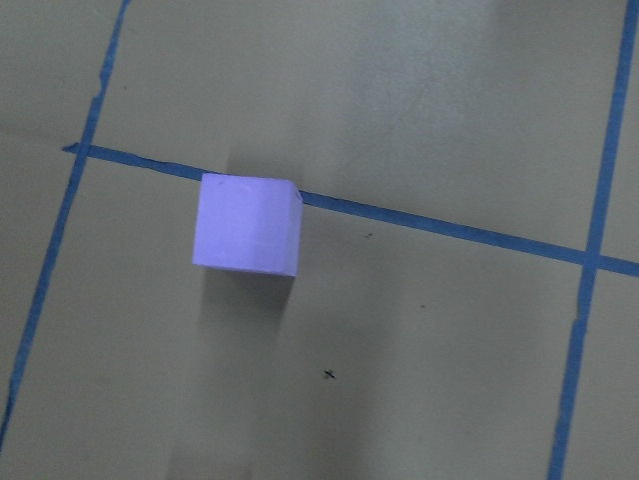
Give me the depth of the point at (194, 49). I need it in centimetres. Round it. 38 cm
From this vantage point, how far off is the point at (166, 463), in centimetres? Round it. 34 cm
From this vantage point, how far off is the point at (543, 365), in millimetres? 328 mm
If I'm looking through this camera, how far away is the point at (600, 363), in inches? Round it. 13 in
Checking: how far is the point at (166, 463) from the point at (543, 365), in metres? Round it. 0.28 m
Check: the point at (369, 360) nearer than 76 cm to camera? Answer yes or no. yes
